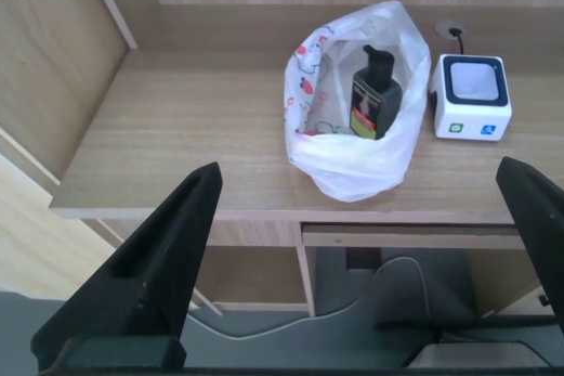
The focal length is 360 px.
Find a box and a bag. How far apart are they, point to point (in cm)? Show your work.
Box: at (468, 81), depth: about 51.0 cm
Bag: at (357, 166), depth: about 42.5 cm
Offset across the image: about 20.8 cm
Depth offset = 51.0 - 42.5 = 8.5 cm
Straight-line distance = sqrt(offset across the image^2 + depth offset^2) = sqrt(20.8^2 + 8.5^2) = 22.5 cm
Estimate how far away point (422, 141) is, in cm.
53.0
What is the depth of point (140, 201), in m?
0.472
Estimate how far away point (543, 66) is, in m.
0.626
